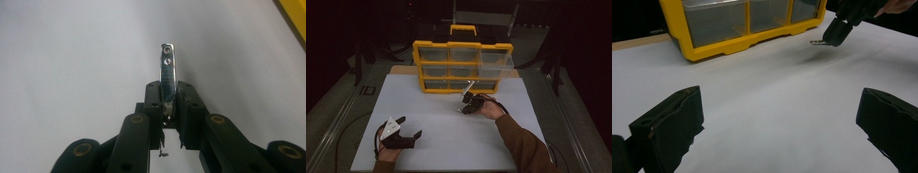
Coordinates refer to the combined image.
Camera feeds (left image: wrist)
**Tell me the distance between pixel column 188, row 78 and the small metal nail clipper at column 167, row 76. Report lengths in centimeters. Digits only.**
7.3

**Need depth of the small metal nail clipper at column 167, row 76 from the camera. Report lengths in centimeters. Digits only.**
8.9

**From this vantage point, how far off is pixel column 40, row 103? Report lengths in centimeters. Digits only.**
16.1

